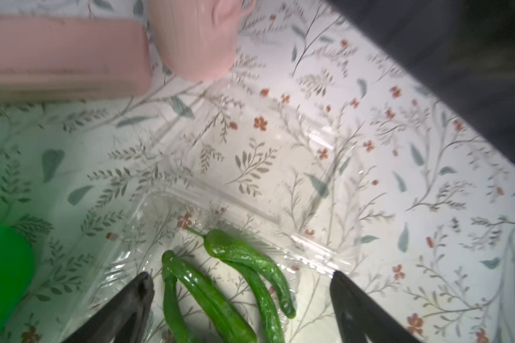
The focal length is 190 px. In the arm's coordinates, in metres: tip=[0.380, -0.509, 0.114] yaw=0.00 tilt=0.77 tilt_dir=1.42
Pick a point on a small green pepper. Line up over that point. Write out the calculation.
Small green pepper: at (232, 327)
Where the gripper would land: (226, 260)
Gap right in the picture ~ 0.006 m
Gap up in the picture ~ -0.048 m
Picture right, in the arm's axes = (cos(yaw), sin(yaw)) = (cos(0.00), sin(0.00)) = (1.000, 0.000)
Picture up, in the arm's axes = (-sin(yaw), cos(yaw)) = (0.000, 1.000)
Move = gap right * picture right + gap up * picture up = 0.006 * (1.000, 0.000) + (-0.048) * (0.000, 1.000) = (0.006, -0.048) m
Goal = tip + move = (0.380, -0.509) + (0.006, -0.048) = (0.386, -0.557) m
Distance to move = sqrt(0.006**2 + (-0.048)**2) = 0.048 m
Lined up to begin with (within 0.02 m)? 0.048 >= 0.02, so no
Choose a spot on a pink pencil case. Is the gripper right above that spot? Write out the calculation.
Pink pencil case: at (32, 59)
Where the gripper would land: (226, 260)
Gap right in the picture ~ -0.174 m
Gap up in the picture ~ 0.159 m
Picture right, in the arm's axes = (cos(yaw), sin(yaw)) = (cos(0.00), sin(0.00)) = (1.000, 0.000)
Picture up, in the arm's axes = (-sin(yaw), cos(yaw)) = (0.000, 1.000)
Move = gap right * picture right + gap up * picture up = -0.174 * (1.000, 0.000) + 0.159 * (0.000, 1.000) = (-0.174, 0.159) m
Goal = tip + move = (0.380, -0.509) + (-0.174, 0.159) = (0.206, -0.350) m
Distance to move = sqrt((-0.174)**2 + 0.159**2) = 0.236 m
Lined up (within 0.02 m)? 0.236 >= 0.02, so no
